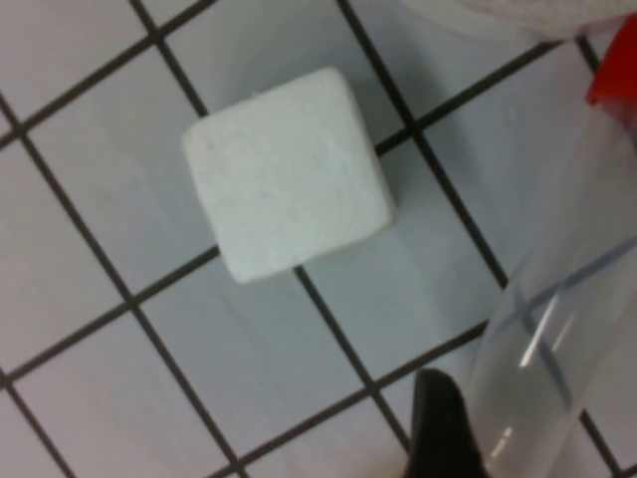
[INFO] estimated depth of pixel (125, 209): 6.8 inches
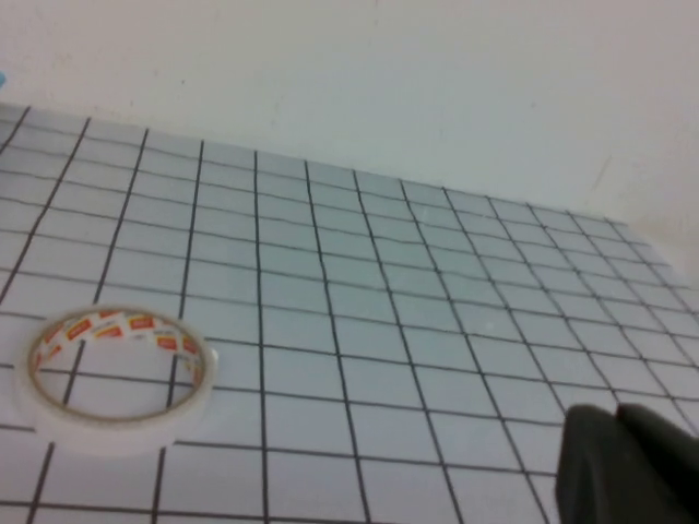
[INFO] estimated depth of the tape roll near (109, 378): 13.9 inches
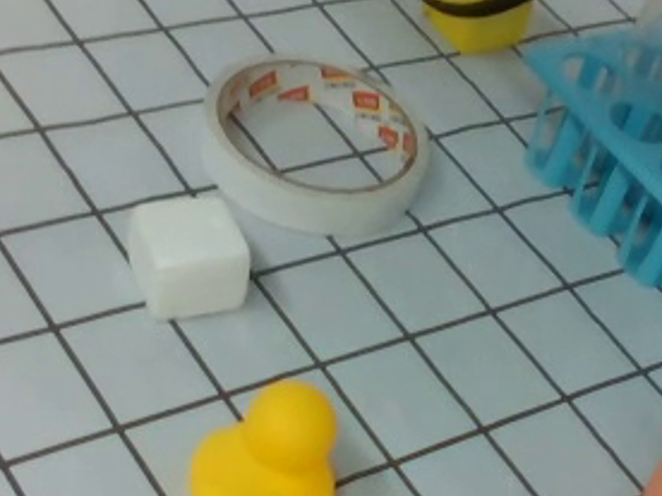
[INFO] estimated depth of pixel (466, 422): 20.2 inches
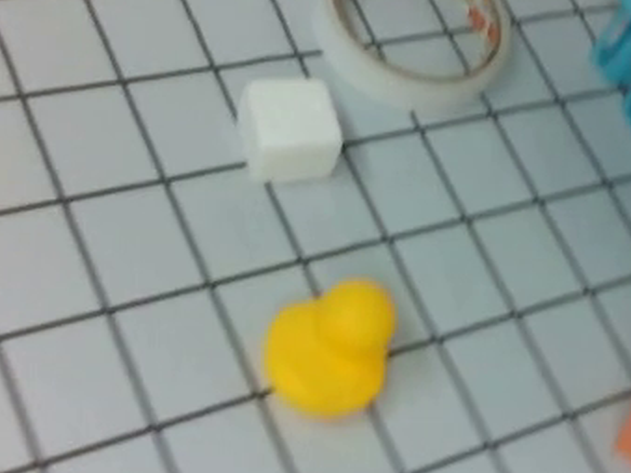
[INFO] estimated depth of the yellow duck near (326, 352): 16.1 inches
